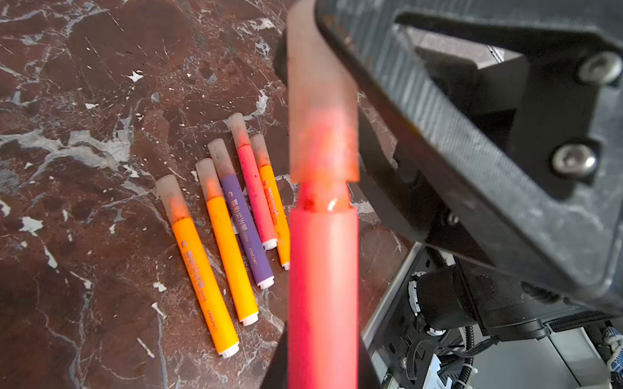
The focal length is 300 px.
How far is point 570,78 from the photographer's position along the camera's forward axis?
68 mm

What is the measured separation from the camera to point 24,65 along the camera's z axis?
220 millimetres

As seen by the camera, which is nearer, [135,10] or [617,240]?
[617,240]

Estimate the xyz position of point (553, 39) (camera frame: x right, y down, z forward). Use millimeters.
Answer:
(55, -33, 64)

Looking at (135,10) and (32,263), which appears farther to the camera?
(135,10)

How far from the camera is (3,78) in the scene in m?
0.209

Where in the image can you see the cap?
(316, 98)

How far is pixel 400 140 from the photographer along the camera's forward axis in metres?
0.065

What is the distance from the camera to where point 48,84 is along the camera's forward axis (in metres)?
0.225

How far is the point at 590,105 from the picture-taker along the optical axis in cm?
6.2

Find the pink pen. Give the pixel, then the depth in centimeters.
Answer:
(323, 282), 5.7 centimeters

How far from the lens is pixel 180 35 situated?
1.059 feet

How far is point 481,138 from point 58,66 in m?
0.300

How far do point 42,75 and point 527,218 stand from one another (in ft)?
1.004

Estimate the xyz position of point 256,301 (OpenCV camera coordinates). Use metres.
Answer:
(-0.046, 0.083, 0.258)

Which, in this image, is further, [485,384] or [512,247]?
[485,384]

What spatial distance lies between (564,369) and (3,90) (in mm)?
880

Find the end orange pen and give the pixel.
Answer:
(274, 209)

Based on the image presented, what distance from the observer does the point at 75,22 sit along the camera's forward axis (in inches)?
10.08

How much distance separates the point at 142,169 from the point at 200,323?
12.0cm
